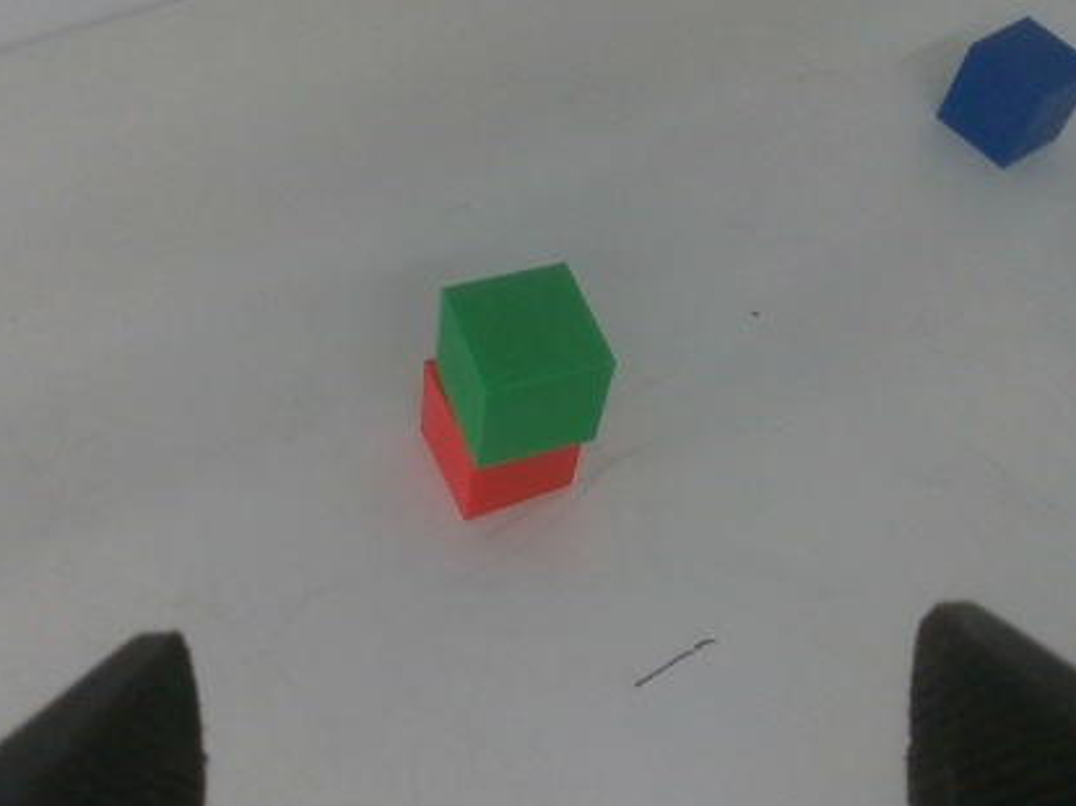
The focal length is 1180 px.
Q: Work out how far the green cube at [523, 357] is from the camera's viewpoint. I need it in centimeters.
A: 42.3 centimeters
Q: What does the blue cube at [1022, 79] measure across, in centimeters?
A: 6.7 centimeters
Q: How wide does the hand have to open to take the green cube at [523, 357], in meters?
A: 0.065 meters
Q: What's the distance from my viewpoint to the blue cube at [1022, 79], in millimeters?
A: 627 millimeters
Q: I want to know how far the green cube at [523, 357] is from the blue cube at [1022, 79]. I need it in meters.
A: 0.368 meters
